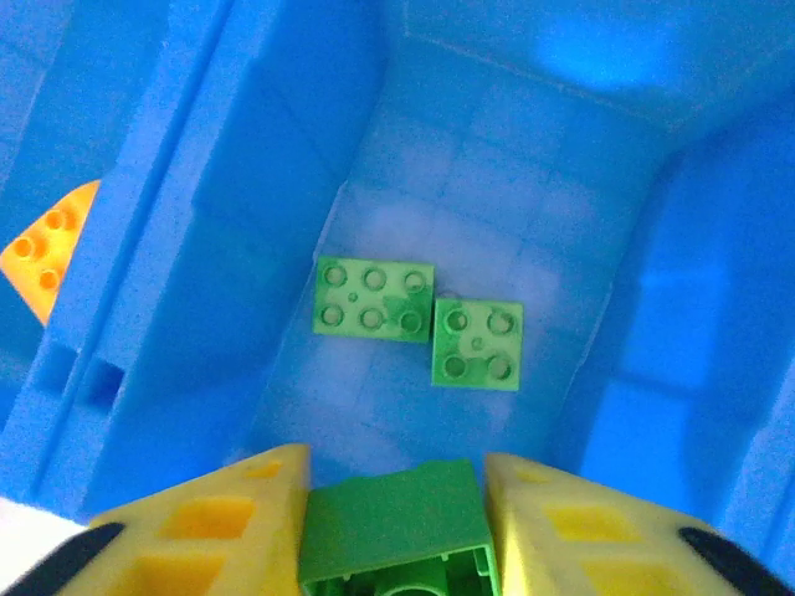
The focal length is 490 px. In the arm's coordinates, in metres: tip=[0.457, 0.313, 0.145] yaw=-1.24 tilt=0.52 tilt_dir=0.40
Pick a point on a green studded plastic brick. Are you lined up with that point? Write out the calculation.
Green studded plastic brick: pixel (404, 533)
Where the gripper would land: (402, 472)
Gap right in the picture ≈ 0.001 m
Gap up in the picture ≈ -0.003 m
Picture right, in the arm's axes = (cos(yaw), sin(yaw)) = (cos(-1.24), sin(-1.24)) = (0.325, -0.946)
Picture up, in the arm's axes = (-sin(yaw), cos(yaw)) = (0.946, 0.325)
Move = gap right × picture right + gap up × picture up = 0.001 × (0.325, -0.946) + (-0.003) × (0.946, 0.325) = (-0.003, -0.002) m
New position = tip + move = (0.457, 0.313) + (-0.003, -0.002) = (0.454, 0.311) m
Distance to move = √((-0.003)² + (-0.002)²) = 0.004 m
Lined up (within 0.02 m)? 0.004 < 0.02, so yes
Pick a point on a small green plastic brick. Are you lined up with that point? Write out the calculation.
Small green plastic brick: pixel (365, 298)
Where the gripper would land: (402, 472)
Gap right in the picture ≈ -0.019 m
Gap up in the picture ≈ 0.038 m
Picture right, in the arm's axes = (cos(yaw), sin(yaw)) = (cos(-1.24), sin(-1.24)) = (0.325, -0.946)
Picture up, in the arm's axes = (-sin(yaw), cos(yaw)) = (0.946, 0.325)
Move = gap right × picture right + gap up × picture up = -0.019 × (0.325, -0.946) + 0.038 × (0.946, 0.325) = (0.030, 0.030) m
New position = tip + move = (0.457, 0.313) + (0.030, 0.030) = (0.487, 0.343) m
Distance to move = √(0.030² + 0.030²) = 0.042 m
Lined up (within 0.02 m)? 0.042 ≥ 0.02, so no
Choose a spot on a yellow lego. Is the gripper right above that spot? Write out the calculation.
Yellow lego: pixel (34, 261)
Where the gripper would land: (402, 472)
Gap right in the picture ≈ -0.143 m
Gap up in the picture ≈ 0.051 m
Picture right, in the arm's axes = (cos(yaw), sin(yaw)) = (cos(-1.24), sin(-1.24)) = (0.325, -0.946)
Picture up, in the arm's axes = (-sin(yaw), cos(yaw)) = (0.946, 0.325)
Move = gap right × picture right + gap up × picture up = -0.143 × (0.325, -0.946) + 0.051 × (0.946, 0.325) = (0.002, 0.152) m
New position = tip + move = (0.457, 0.313) + (0.002, 0.152) = (0.459, 0.465) m
Distance to move = √(0.002² + 0.152²) = 0.152 m
Lined up (within 0.02 m)? 0.152 ≥ 0.02, so no
